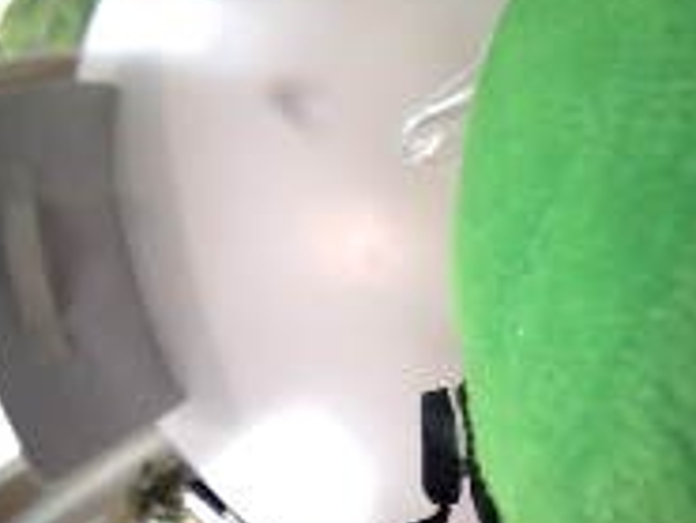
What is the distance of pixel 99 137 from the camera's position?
0.588ft

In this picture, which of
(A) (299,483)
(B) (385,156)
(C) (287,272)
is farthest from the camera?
(A) (299,483)

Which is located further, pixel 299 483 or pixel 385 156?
pixel 299 483

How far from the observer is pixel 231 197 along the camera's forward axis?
0.124 m

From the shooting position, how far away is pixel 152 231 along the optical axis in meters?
0.173

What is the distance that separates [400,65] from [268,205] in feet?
0.227

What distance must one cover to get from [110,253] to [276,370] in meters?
0.168

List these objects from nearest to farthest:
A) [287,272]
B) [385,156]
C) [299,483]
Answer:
[385,156] → [287,272] → [299,483]

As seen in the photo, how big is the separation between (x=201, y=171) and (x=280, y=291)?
7.3cm

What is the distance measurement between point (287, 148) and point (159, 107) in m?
0.109

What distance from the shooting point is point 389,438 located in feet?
0.363

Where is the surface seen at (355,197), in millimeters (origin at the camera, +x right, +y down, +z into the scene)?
(3, -21, 94)

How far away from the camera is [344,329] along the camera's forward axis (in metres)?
0.109

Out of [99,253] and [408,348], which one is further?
[99,253]

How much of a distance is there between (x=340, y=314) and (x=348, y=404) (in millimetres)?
44

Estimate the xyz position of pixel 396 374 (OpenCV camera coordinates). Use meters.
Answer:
(0.018, 0.041, 0.101)

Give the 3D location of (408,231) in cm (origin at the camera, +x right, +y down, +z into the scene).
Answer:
(1.8, -0.9, 8.7)

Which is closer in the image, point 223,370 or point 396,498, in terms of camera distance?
point 396,498

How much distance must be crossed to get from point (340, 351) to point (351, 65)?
103 mm

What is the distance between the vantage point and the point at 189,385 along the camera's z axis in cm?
20.2

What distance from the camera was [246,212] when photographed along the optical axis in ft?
0.397

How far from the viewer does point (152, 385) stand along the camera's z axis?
19.9cm

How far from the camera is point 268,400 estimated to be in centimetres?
14.8
